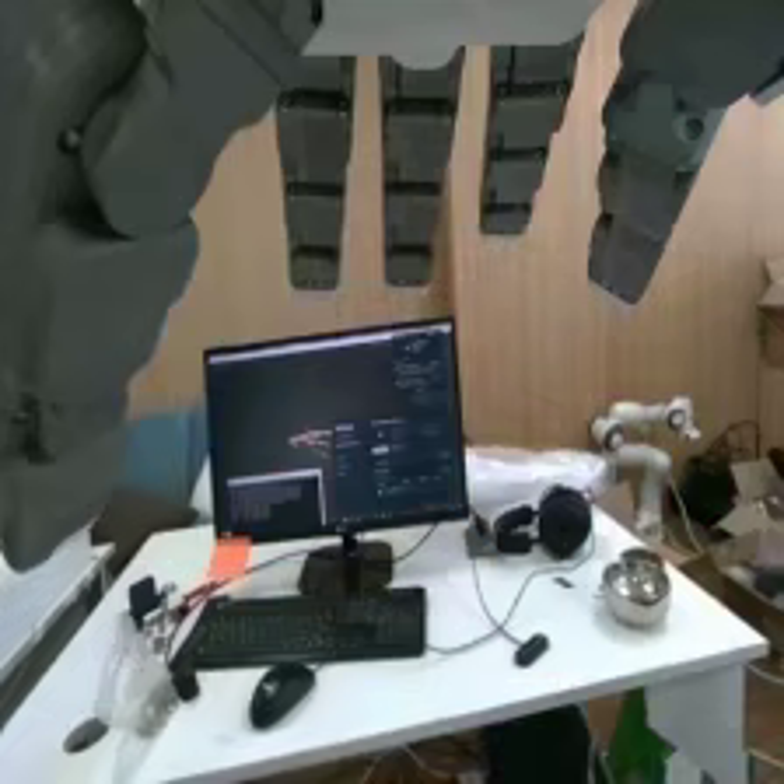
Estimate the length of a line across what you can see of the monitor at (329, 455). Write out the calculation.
Actual size ≈ 53.8 cm
Edge pixels: (211, 464), (462, 446)
Size in the image = √((462 - 211)² + (464 - 446)²) = 252 px
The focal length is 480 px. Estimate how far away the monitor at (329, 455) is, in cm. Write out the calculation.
Depth = focal length × actual size / size in the image = 480 × 53.8 / 252 = 102.5 cm
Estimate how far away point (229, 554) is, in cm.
99.8
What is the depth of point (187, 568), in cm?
116.4
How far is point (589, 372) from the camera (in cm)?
282.9
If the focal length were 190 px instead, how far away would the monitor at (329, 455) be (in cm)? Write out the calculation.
Depth = focal length × actual size / size in the image = 190 × 53.8 / 252 = 40.6 cm
